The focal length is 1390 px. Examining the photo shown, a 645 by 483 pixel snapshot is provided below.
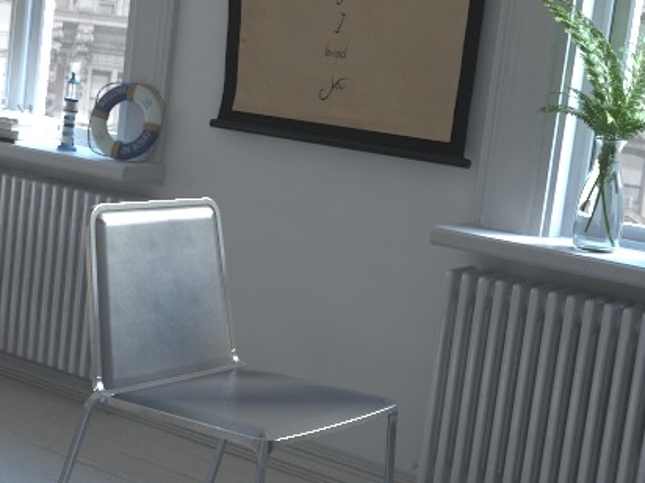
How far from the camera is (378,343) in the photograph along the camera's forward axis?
3.64m

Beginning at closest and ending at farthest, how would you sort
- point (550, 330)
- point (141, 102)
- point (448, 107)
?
1. point (550, 330)
2. point (448, 107)
3. point (141, 102)

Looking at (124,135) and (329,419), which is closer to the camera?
(329,419)

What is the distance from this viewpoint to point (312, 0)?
363 centimetres

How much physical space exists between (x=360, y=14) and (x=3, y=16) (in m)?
1.47

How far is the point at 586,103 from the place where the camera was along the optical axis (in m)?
3.16

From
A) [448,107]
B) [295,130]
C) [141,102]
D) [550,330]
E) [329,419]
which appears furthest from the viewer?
[141,102]

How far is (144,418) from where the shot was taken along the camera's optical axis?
4.02 metres

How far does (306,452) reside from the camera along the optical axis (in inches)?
148

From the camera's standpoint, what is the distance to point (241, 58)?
3.78 metres

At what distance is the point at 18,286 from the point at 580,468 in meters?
1.80

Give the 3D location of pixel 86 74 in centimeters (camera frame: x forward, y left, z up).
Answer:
(430, 74, 53)

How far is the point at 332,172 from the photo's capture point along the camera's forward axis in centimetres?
368

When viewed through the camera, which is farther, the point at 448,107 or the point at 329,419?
the point at 448,107

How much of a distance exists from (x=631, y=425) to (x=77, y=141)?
196cm

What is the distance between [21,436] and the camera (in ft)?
12.2

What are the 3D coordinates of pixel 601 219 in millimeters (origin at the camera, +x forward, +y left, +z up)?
(3173, -611, 49)

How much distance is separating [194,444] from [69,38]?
1.37 m

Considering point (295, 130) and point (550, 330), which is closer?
point (550, 330)

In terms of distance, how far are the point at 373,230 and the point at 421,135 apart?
0.97ft

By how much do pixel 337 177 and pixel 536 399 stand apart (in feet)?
2.66

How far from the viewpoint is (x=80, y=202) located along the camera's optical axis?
3999mm

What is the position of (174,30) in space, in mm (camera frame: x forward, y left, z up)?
(3928, 420, 602)
